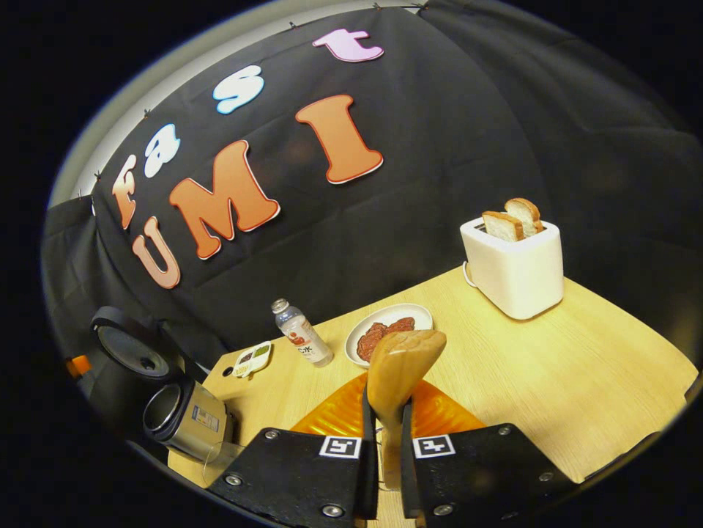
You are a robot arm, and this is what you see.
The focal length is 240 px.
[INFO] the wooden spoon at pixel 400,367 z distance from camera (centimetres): 9
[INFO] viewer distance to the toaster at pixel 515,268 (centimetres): 28
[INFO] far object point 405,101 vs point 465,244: point 405,101
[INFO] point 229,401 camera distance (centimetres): 49
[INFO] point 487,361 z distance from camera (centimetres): 29
